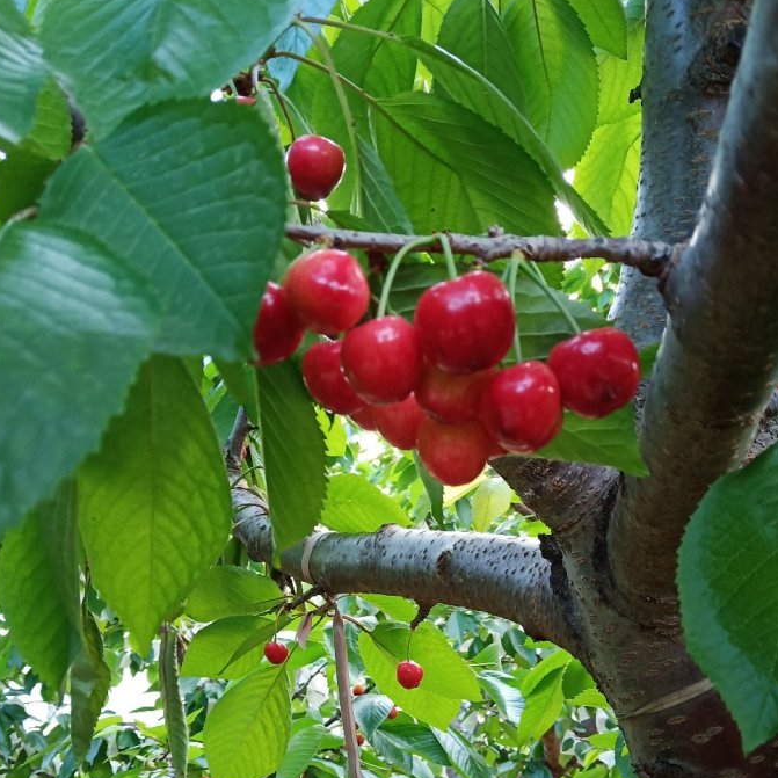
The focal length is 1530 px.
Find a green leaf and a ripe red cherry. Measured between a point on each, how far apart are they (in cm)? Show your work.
Green leaf: at (155, 500), depth ~ 38.1 cm
Ripe red cherry: at (465, 322), depth ~ 33.7 cm
Difference in the image plane ~ 8.5 cm
Depth difference = 38.1 - 33.7 = 4.4 cm
Distance = sqrt(difference in the image plane**2 + depth difference**2) = sqrt(8.5**2 + 4.4**2) = 9.6 cm
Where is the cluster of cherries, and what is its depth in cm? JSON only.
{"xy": [433, 351], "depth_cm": 34.4}
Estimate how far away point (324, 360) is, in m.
0.384
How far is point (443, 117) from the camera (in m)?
0.469
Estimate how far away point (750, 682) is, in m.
0.411
